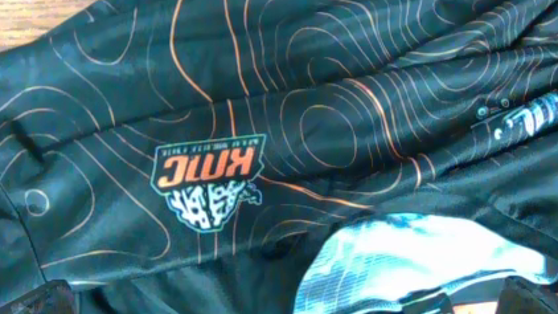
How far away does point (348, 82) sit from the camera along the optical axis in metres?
0.288

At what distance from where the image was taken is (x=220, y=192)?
0.838 feet

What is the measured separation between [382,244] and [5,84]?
0.254m

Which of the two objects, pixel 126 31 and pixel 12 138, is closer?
pixel 12 138

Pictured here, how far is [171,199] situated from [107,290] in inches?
2.43

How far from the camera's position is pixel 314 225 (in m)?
0.262

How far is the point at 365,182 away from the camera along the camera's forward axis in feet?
0.892

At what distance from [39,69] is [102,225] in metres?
0.110

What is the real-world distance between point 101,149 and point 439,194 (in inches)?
8.41

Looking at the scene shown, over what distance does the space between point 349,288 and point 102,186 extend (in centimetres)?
15.9

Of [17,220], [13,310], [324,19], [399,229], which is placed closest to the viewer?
[13,310]

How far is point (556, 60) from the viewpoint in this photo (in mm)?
326

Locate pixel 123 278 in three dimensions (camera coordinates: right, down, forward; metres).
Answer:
(-0.088, 0.069, 0.243)

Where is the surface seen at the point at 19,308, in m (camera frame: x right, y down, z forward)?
(-0.048, 0.028, 0.078)

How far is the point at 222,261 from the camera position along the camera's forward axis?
0.254m

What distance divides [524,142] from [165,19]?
263 mm

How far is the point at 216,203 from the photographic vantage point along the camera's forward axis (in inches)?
10.00

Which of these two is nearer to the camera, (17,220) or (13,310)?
(13,310)

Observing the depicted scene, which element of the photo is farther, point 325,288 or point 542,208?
point 542,208

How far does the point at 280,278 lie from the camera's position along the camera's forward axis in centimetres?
25.0

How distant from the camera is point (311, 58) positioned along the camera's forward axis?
30.0 cm

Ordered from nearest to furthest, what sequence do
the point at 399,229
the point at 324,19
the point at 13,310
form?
the point at 13,310
the point at 399,229
the point at 324,19

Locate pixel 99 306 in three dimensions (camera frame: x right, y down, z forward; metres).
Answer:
(-0.100, 0.083, 0.239)
